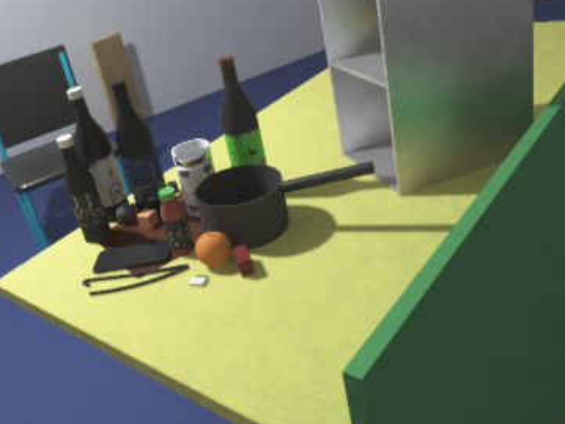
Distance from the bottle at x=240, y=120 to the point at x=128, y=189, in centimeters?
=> 128.9 cm
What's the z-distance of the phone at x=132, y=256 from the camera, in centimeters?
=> 109.9 cm
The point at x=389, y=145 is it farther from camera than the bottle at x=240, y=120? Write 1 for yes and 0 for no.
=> 1
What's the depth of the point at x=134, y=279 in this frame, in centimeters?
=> 104.3 cm
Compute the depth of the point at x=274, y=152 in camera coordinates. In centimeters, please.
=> 143.6 cm
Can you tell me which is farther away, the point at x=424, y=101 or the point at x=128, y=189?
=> the point at x=128, y=189
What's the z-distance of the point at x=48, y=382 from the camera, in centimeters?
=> 180.8 cm
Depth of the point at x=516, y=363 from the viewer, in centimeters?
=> 99.8 cm
